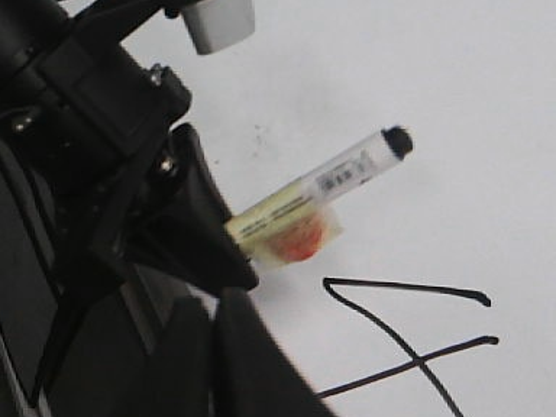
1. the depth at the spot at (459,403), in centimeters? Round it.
35 cm
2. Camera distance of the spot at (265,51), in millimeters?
455 mm
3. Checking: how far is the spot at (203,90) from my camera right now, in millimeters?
455 mm
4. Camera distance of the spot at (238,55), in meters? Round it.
0.46 m
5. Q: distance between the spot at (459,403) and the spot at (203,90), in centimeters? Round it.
24 cm
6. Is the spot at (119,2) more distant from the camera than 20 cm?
yep
